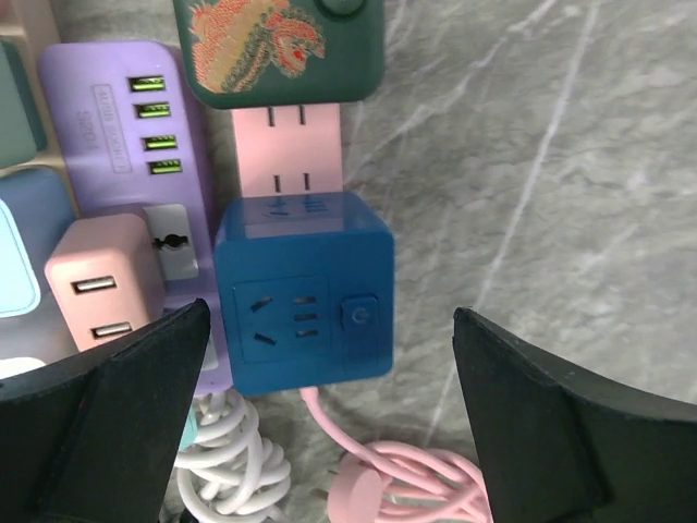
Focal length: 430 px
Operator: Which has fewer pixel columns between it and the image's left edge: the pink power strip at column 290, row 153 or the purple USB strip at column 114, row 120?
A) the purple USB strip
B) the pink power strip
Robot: A) the purple USB strip
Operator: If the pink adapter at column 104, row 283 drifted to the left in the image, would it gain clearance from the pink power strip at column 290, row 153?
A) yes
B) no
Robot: A) yes
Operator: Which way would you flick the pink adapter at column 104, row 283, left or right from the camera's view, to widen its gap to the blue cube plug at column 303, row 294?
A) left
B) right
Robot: A) left
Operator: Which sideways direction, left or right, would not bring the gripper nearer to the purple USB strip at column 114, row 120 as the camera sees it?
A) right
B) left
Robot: A) right
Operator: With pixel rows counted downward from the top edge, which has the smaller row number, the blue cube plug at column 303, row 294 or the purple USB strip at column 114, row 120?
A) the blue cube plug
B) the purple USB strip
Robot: B) the purple USB strip
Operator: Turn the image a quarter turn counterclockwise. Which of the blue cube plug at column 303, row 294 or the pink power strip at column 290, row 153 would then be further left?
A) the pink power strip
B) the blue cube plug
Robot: A) the pink power strip
